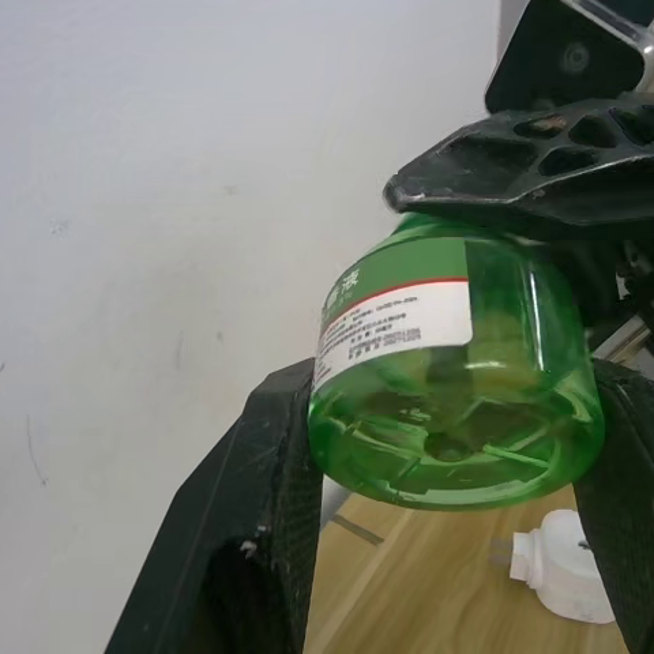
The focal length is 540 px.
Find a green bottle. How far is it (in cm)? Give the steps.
Location: (454, 401)
Endpoints: (319, 347), (594, 385)
Span in pixels = sqrt((594 - 319)**2 + (385 - 347)**2) = 278 px
True span ~ 3.8 cm
Depth = focal length * true span / span in pixels = 540 * 3.8 / 278 = 7.4 cm
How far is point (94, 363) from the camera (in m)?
0.22
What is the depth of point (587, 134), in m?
0.09
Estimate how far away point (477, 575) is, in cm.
36.1
